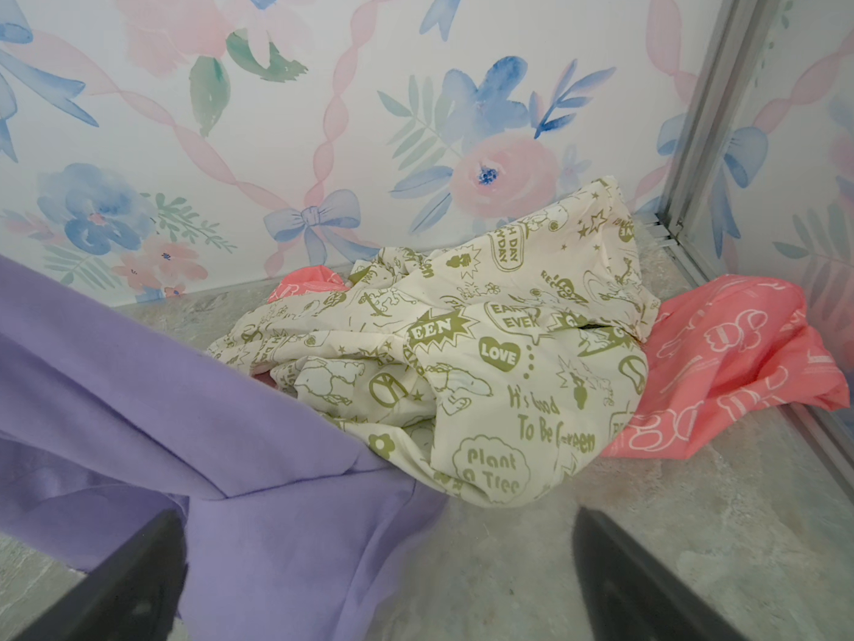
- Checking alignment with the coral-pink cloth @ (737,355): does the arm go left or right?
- right
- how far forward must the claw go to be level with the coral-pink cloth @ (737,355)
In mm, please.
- approximately 224 millimeters
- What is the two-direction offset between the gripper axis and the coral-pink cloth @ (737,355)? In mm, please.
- right 307 millimeters and down 108 millimeters
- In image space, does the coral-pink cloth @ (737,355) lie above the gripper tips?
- yes
